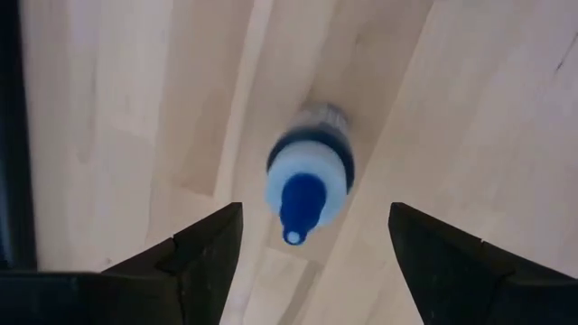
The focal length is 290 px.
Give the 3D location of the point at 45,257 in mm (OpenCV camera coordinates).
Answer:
(-211, 79, 248)

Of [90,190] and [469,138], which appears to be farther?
[90,190]

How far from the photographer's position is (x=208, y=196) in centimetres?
20.9

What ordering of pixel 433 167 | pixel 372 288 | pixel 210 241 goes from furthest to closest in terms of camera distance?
pixel 372 288 > pixel 433 167 > pixel 210 241

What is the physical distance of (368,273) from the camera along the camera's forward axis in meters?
0.212

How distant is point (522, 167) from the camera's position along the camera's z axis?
0.568ft

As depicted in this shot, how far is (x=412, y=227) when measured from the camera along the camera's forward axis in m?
0.088

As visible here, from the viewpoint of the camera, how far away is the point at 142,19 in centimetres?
17.5

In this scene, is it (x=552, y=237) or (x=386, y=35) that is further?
(x=552, y=237)

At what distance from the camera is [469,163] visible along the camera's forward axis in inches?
6.96

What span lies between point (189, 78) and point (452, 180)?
0.177 metres

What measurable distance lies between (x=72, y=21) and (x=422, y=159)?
0.234 m

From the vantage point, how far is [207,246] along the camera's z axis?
7.2 centimetres

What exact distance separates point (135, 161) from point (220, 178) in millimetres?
63

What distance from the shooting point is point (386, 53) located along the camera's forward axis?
0.536 feet

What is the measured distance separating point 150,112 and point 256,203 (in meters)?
0.094

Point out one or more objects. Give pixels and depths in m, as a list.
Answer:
- blue bottle [307,181]: 0.091 m

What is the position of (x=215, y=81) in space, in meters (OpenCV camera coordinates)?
(-0.048, -0.052, 0.182)
